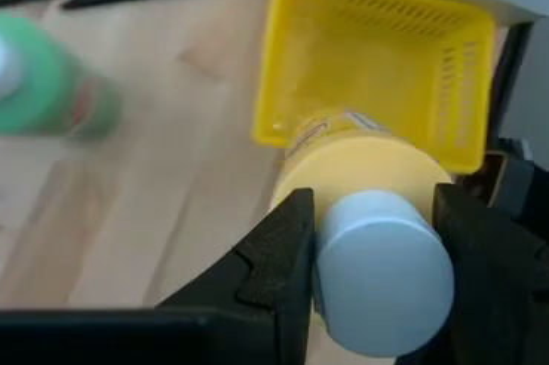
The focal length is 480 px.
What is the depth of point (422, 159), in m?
0.113
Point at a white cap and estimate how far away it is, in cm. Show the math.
Position in the image: (385, 266)
Edges: (379, 356), (390, 193)
Span in pixels = sqrt((390 - 379)**2 + (356 - 193)**2) = 163 px
True span ~ 3.0 cm
Depth = focal length * true span / span in pixels = 480 * 3.0 / 163 = 8.8 cm
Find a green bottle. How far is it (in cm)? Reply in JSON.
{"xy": [2, 82], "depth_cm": 16.6}
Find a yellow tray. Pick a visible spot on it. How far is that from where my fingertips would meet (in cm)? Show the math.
Where the fingertips would meet: at (369, 207), depth ~ 11.0 cm
Yellow tray: at (377, 49), depth ~ 36.3 cm
Ahead = object depth - fingertip depth = 36.3 - 11.0 = 25.3 cm
Right of the fingertips ~ 3.0 cm
Down from the fingertips ~ -7.5 cm
Distance = sqrt(ahead**2 + right**2 + down**2) = sqrt(25.3**2 + 3.0**2 + (-7.5)**2) = 26.6 cm
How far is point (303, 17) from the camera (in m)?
0.344
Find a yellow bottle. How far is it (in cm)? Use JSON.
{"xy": [371, 175], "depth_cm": 11.3}
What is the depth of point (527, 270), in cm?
6.7
